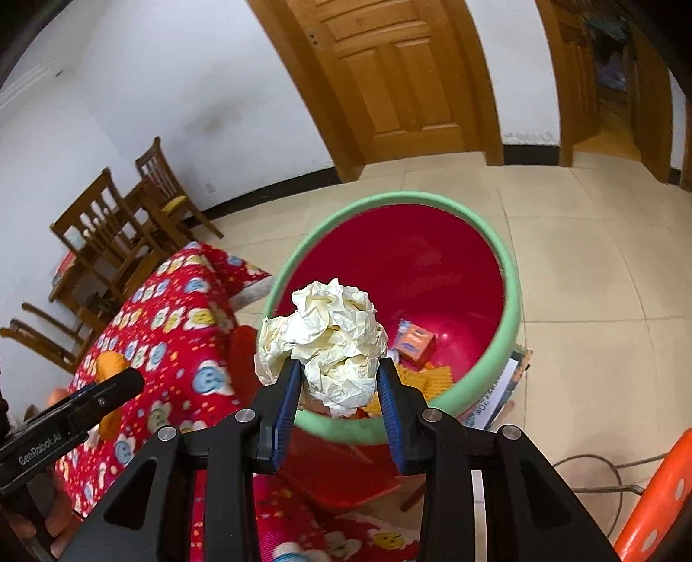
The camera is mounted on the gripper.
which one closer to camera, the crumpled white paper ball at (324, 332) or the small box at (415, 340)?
Going with the crumpled white paper ball.
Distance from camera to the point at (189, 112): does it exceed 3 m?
nope
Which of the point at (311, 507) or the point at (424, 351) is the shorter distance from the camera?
The point at (311, 507), it seems.
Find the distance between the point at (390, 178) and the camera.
I'd estimate 1.416 m.
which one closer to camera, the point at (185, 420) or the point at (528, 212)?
It looks like the point at (185, 420) is nearer.
